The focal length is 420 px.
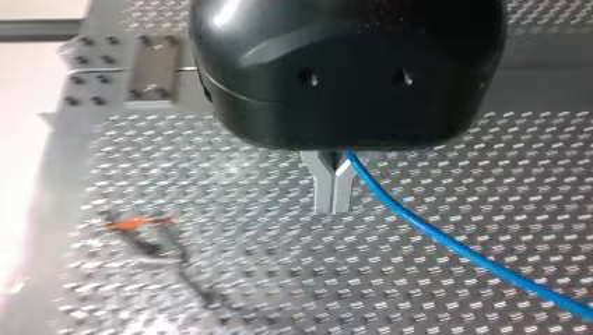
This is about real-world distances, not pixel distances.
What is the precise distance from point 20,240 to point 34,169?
0.095 metres

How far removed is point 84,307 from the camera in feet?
1.188

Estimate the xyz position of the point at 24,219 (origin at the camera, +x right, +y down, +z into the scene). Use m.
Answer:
(-0.274, 0.039, 0.423)

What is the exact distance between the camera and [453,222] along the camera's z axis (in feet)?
1.293

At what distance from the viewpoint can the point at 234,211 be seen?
0.402 m

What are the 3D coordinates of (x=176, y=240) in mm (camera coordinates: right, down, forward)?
(-114, 55, 388)

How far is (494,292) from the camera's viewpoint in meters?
0.363

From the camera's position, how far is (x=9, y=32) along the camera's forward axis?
0.562m

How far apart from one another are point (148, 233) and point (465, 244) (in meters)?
0.288

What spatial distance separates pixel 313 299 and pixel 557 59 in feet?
1.291

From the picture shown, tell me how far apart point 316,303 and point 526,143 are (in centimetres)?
27.0

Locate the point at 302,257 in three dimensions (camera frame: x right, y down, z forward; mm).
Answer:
(1, 69, 380)

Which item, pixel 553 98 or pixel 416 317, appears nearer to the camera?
pixel 416 317

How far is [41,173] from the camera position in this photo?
0.424 m

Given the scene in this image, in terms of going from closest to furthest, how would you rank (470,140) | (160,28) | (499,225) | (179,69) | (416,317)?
1. (416,317)
2. (499,225)
3. (470,140)
4. (179,69)
5. (160,28)

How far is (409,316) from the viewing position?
355mm

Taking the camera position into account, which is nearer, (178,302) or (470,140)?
(178,302)

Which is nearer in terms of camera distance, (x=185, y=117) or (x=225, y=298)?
(x=225, y=298)

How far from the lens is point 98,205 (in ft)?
1.334

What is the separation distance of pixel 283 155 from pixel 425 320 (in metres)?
0.202

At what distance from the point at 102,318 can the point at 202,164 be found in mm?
164

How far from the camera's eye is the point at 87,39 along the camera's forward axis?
50.7 cm

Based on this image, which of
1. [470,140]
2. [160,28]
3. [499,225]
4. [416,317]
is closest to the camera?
[416,317]
